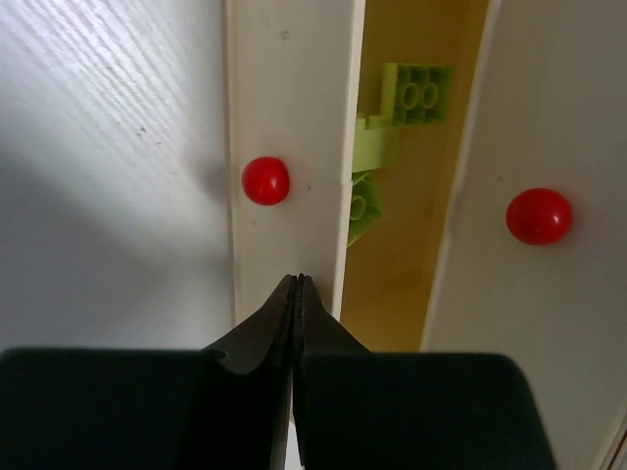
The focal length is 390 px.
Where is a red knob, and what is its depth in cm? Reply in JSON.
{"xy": [539, 219], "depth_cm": 12.1}
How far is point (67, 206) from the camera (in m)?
0.14
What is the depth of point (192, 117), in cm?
16.2
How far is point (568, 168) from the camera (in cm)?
12.1
